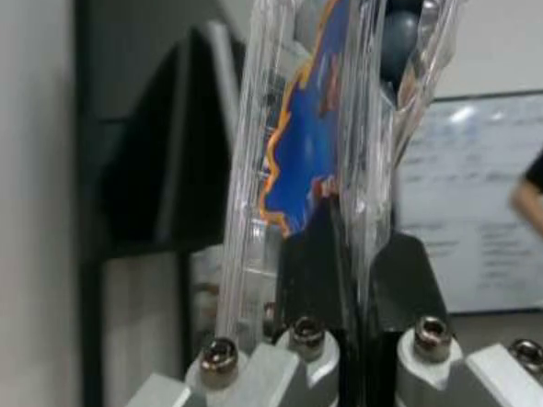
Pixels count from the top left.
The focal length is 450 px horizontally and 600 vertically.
How much distance separates the camera from pixel 457,78?
It's roughly 227.3 cm from the lens.
Depth-wise, how much farther is pixel 493,167 than pixel 8,73?
Roughly 140.4 cm farther from the camera.
Find the distance between pixel 196,54 and the camera.
The depth is 116.3 cm.
Between pixel 68,370 and pixel 107,112, which is at greater depth?
The more distant is pixel 68,370.
Find the depth of pixel 3,203.
76.9 cm from the camera.
Determine the distance from pixel 196,54 to pixel 8,73.
roughly 46.8 cm
Please give distance of pixel 493,167 from pixel 3,203.
Roughly 213.0 cm.
